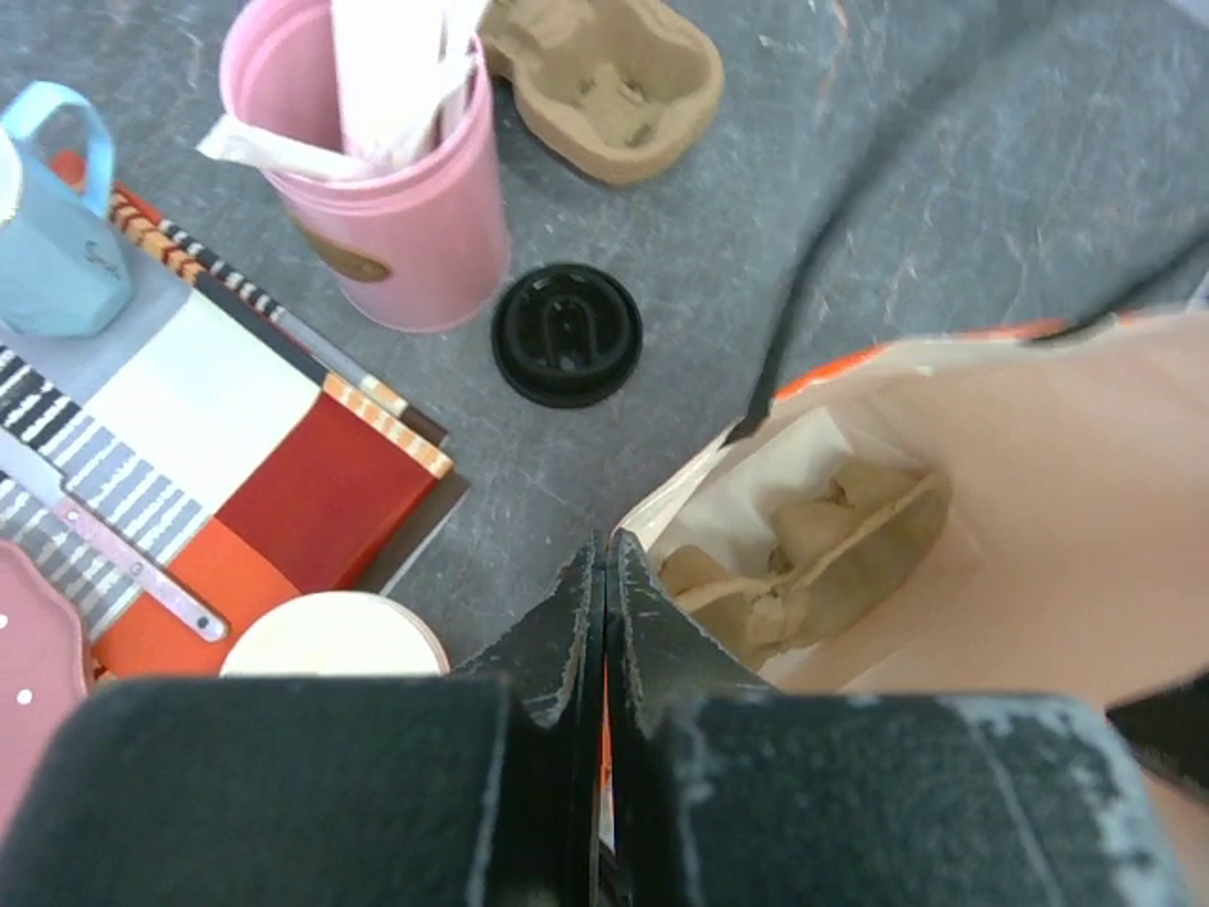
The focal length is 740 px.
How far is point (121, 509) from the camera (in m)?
0.40
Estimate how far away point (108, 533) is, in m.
0.39
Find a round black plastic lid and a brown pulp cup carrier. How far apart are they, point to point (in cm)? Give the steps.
Round black plastic lid: pixel (569, 322), depth: about 42.6 cm
Brown pulp cup carrier: pixel (614, 80), depth: about 45.8 cm
Difference across the image: about 15.9 cm
Depth difference = 45.8 - 42.6 = 3.2 cm
Total distance = sqrt(difference across the image^2 + depth difference^2) = sqrt(15.9^2 + 3.2^2) = 16.2 cm
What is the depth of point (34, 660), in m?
0.37
